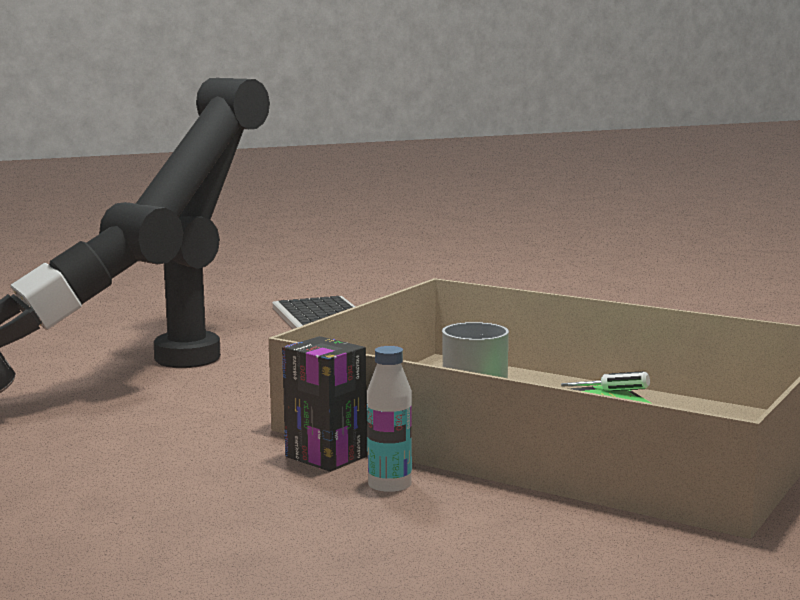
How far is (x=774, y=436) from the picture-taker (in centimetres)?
117.9

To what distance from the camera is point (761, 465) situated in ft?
3.77

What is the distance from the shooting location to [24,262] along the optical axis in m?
2.49

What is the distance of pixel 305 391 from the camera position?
1325mm

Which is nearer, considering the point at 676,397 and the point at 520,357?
the point at 676,397

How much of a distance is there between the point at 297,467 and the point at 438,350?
1.597ft

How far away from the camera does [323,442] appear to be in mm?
1321

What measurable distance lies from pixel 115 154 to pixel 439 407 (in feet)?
11.41

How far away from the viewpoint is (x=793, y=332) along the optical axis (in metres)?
1.48

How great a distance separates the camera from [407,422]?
1259 millimetres

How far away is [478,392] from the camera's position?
1.28m

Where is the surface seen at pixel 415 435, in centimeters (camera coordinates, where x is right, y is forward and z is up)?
(1.8, 134.1, -15.6)

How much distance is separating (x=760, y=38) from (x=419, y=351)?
4.55m

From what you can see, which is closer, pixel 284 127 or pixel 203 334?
pixel 203 334

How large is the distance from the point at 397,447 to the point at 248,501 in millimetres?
169

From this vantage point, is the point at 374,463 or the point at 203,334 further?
the point at 203,334

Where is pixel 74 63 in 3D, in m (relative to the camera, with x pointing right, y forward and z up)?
(-1.228, 4.387, 0.892)
